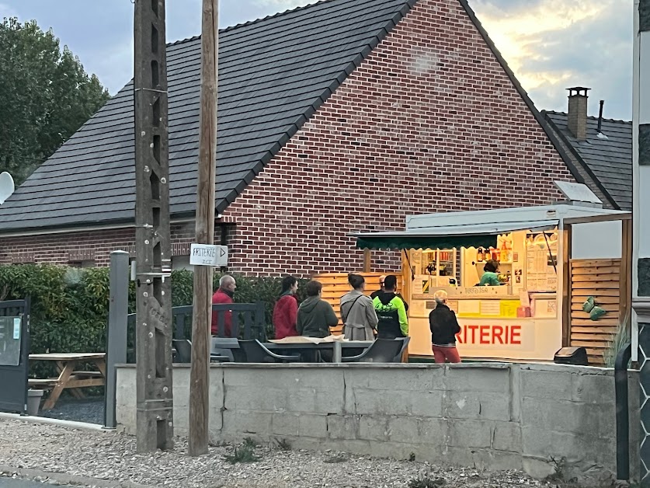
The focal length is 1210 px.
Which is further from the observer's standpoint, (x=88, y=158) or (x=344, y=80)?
(x=88, y=158)

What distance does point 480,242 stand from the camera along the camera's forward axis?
19203 mm

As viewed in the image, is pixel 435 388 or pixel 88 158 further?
pixel 88 158

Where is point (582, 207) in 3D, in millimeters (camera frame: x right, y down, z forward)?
(4030, -564, 18906)

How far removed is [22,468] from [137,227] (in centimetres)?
269

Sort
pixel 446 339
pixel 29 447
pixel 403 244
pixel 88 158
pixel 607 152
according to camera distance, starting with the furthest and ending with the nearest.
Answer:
pixel 607 152 > pixel 88 158 > pixel 403 244 > pixel 446 339 > pixel 29 447

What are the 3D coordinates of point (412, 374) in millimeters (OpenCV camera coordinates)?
(788, 1175, 10859)

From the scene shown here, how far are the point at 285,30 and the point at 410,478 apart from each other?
19.1 meters

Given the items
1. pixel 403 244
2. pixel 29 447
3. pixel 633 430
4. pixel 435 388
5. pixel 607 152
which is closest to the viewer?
pixel 633 430

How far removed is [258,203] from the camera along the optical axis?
21.9m

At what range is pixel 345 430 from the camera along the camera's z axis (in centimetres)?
1143

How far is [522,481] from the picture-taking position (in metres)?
9.68

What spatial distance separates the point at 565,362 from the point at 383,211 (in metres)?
9.57

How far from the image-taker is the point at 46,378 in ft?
60.0

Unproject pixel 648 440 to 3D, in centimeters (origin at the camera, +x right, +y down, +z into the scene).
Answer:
(239, 145, 895)

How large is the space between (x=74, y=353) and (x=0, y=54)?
3196 cm

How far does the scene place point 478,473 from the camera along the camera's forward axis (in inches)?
398

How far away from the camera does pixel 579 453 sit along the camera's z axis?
30.8 ft

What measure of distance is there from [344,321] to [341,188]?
7.32m

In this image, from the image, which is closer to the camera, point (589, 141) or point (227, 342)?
point (227, 342)

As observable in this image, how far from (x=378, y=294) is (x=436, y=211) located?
25.3ft

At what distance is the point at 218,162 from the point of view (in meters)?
23.1

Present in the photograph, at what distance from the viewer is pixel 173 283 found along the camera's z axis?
63.3ft
